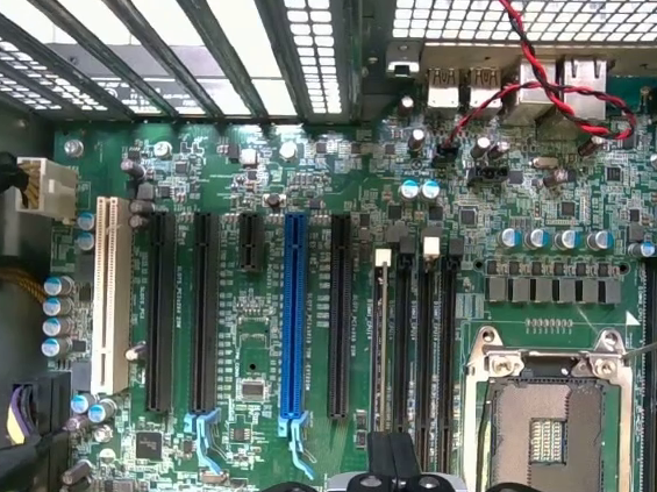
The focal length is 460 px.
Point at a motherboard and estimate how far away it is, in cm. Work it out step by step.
Position in the image: (278, 293)
Edge pixels: (52, 337), (646, 317)
Apparent span = sqrt((646 - 52)**2 + (337 - 317)**2) = 594 px
True span ~ 27.1 cm
Depth = focal length * true span / apparent span = 460 * 27.1 / 594 = 21.0 cm
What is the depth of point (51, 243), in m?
0.212
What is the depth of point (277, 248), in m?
0.211
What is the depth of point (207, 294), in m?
0.208
